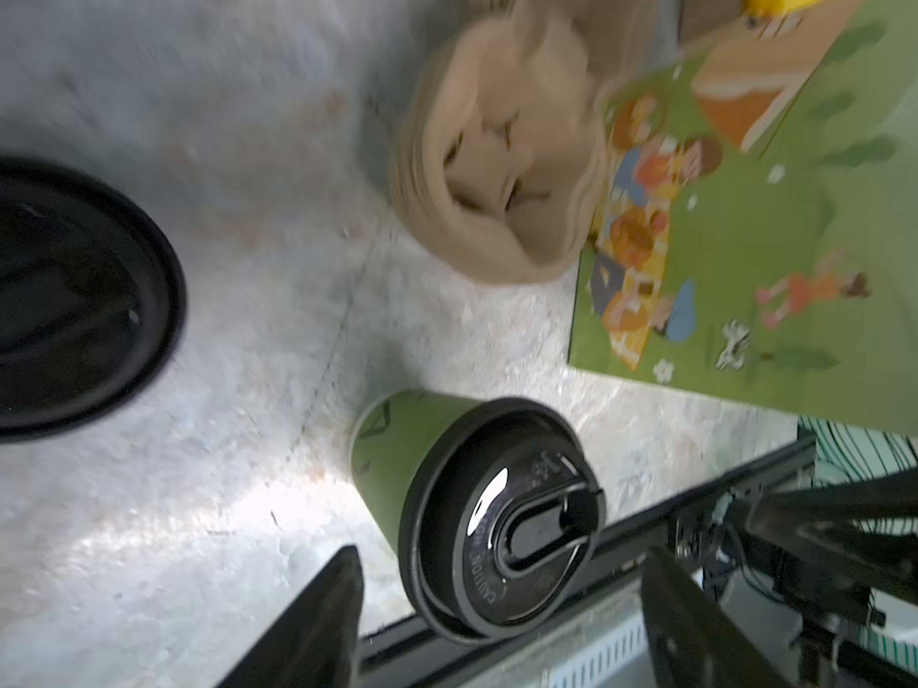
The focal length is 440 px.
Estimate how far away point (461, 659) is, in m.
0.295
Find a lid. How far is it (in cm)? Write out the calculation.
Location: (36, 292)
Edge pixels: (35, 161), (35, 436)
Size in the image = 436 − 161 = 275 px
Actual size ≈ 8.4 cm
Distance = focal length × actual size / size in the image = 440 × 8.4 / 275 = 13.4 cm
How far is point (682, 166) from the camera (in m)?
0.288
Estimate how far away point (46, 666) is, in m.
0.174
